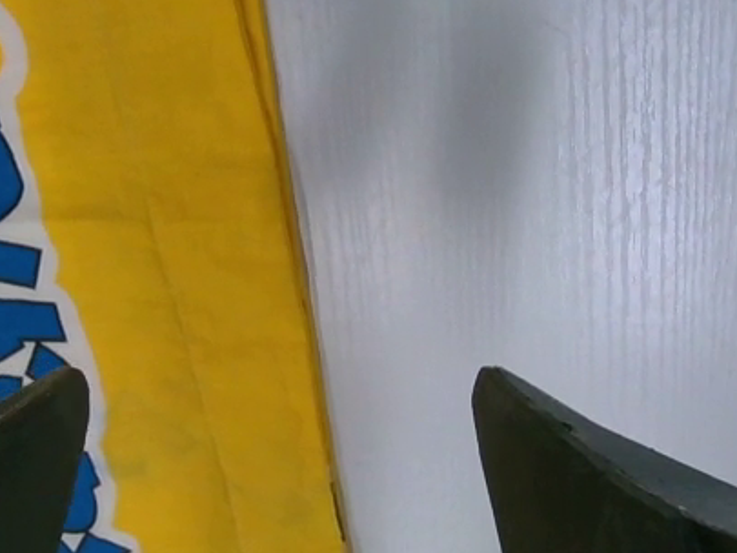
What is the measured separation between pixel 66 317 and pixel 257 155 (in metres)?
0.100

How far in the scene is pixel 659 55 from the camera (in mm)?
194

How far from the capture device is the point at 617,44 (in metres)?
0.194

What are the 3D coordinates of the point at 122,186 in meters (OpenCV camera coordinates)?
(-0.081, -0.030, 0.229)

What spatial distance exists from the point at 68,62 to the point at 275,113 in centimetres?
6.9

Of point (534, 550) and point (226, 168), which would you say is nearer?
point (534, 550)

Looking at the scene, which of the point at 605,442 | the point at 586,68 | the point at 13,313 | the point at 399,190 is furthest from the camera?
the point at 13,313

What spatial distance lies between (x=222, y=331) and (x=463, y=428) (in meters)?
0.089

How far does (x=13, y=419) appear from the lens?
103 mm

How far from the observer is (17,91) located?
0.726ft

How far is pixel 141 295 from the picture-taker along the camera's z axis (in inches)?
9.60

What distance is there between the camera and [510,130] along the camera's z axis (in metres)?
0.207

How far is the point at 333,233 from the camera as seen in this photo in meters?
0.227

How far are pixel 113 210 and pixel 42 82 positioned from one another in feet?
0.151

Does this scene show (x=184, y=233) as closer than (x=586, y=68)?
No

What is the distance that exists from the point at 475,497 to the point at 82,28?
0.205 meters

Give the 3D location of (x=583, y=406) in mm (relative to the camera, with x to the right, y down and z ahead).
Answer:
(69, 42, 238)

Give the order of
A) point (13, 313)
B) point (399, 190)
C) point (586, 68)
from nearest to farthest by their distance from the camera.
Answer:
point (586, 68) → point (399, 190) → point (13, 313)

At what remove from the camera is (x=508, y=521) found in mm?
129

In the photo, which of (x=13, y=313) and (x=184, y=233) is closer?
(x=184, y=233)

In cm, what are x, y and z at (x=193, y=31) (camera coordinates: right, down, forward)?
(-5.2, -7.2, 20.6)

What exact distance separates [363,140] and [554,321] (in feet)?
0.267

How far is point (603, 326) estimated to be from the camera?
0.226m
